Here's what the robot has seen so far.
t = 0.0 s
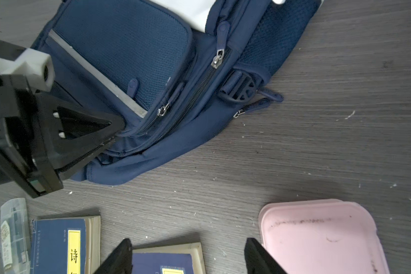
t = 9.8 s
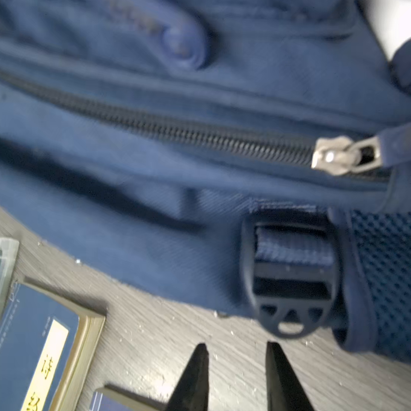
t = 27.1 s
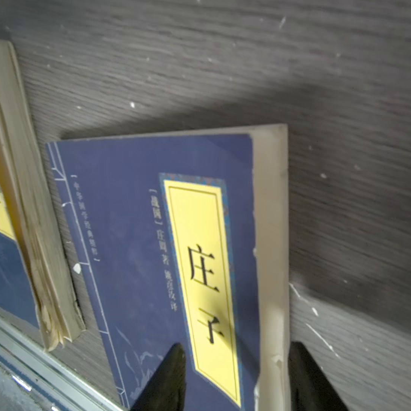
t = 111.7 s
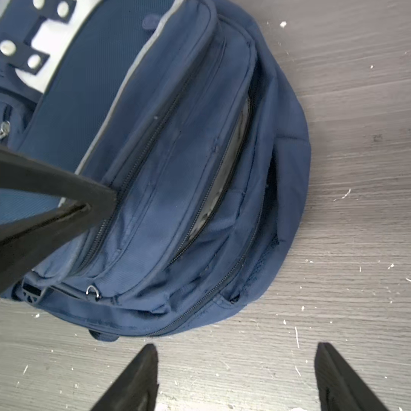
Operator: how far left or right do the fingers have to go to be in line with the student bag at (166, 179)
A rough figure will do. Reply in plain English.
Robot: For the student bag at (166, 179): 0.05m left.
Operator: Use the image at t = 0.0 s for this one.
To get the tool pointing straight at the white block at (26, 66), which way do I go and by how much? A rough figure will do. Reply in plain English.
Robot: Adjust 0.16m left and 0.08m up.
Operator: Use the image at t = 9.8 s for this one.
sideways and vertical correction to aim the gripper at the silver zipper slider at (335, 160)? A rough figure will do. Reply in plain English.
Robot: Roughly 0.03m right and 0.07m up.
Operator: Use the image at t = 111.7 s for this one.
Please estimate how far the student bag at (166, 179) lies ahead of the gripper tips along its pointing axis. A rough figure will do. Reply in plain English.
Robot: 0.10m forward.
